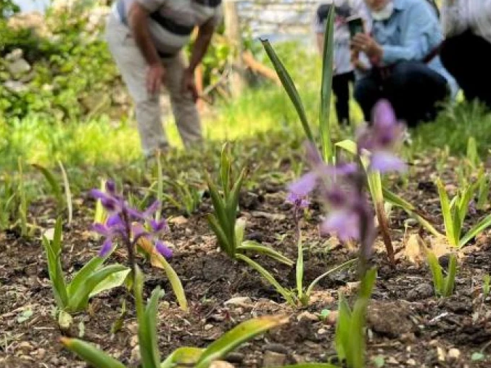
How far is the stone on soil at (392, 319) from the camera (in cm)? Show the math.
Edge pixels: (367, 322), (412, 322)
True size ≈ 6.6 cm
Size in pixels = 412 − 367 = 45 px
Focal length ≈ 770 px
Depth = focal length × true size ÷ size in pixels = 770 × 6.6 ÷ 45 = 112.9 cm
